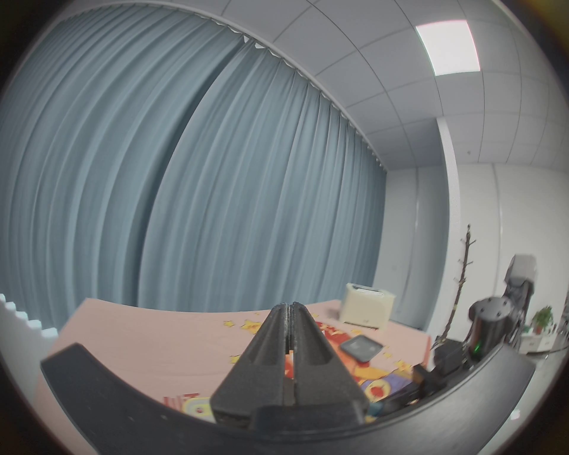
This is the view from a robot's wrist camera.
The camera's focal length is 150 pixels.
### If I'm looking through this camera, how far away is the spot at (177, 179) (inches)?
29.6 in

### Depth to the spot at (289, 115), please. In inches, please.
48.4 in

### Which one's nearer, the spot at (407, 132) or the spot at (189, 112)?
The spot at (189, 112)

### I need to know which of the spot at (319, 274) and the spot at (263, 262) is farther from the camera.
The spot at (319, 274)

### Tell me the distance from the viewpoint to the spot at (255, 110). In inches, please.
40.1 in

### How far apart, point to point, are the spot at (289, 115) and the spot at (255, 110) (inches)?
14.2 in

